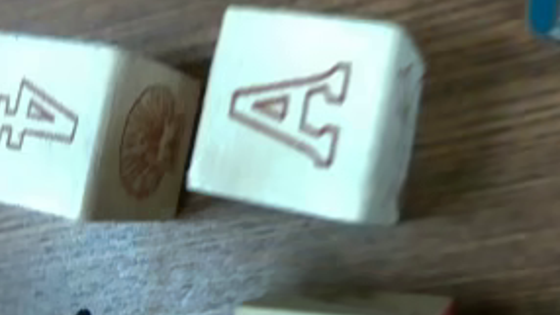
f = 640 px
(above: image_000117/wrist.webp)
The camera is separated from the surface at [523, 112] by 113 millimetres.
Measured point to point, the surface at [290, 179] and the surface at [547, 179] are 48 millimetres apart.
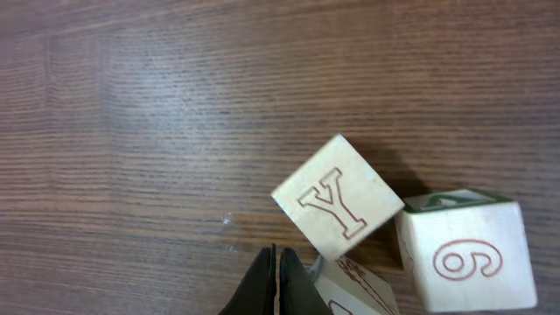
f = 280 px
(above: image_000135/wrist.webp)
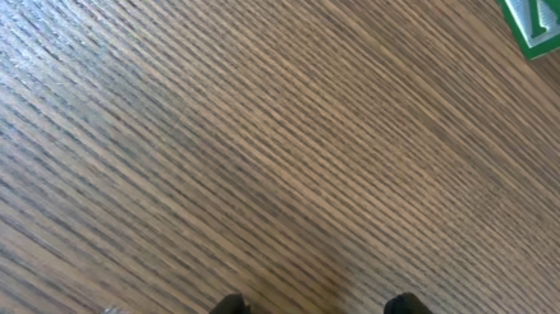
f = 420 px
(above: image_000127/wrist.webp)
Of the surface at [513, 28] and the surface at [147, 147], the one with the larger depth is the surface at [513, 28].
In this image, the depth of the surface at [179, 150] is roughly 106 millimetres.
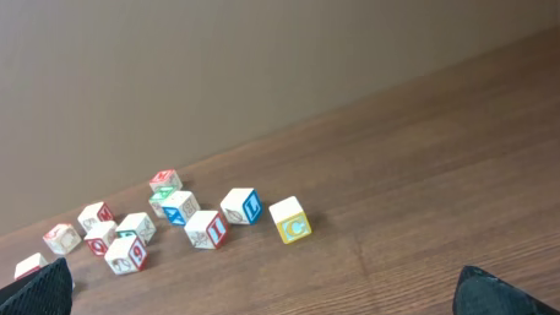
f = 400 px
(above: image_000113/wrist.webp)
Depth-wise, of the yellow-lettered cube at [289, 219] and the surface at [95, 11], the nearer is the yellow-lettered cube at [289, 219].
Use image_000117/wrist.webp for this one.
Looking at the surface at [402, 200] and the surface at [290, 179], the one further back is the surface at [402, 200].
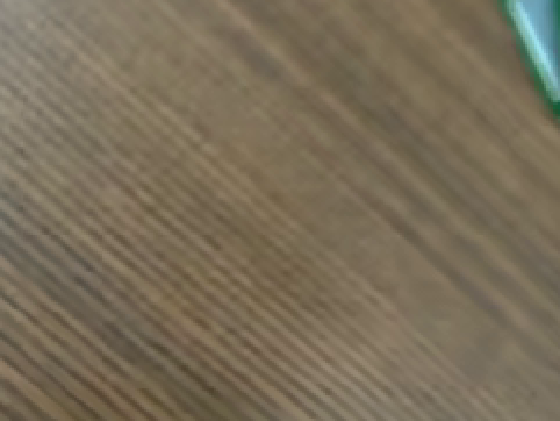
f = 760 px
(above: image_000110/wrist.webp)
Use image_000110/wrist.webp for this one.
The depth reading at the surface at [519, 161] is 151 millimetres.
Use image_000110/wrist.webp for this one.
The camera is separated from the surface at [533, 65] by 154 millimetres.
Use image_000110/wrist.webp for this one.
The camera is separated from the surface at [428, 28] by 148 millimetres.
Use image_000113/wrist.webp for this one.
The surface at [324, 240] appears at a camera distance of 384 millimetres.
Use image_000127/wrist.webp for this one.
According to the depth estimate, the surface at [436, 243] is 116 millimetres from the camera.
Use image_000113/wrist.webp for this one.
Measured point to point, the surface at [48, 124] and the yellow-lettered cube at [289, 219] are 432 millimetres apart.
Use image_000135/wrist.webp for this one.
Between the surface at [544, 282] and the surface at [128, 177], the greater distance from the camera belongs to the surface at [128, 177].
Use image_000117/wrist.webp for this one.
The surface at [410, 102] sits 108 millimetres from the camera.
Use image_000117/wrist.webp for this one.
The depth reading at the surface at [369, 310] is 99 millimetres.
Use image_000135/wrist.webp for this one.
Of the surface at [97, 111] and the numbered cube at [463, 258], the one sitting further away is the surface at [97, 111].
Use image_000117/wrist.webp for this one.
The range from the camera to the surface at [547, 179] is 111 millimetres.
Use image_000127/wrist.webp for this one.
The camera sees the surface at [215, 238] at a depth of 105 millimetres.
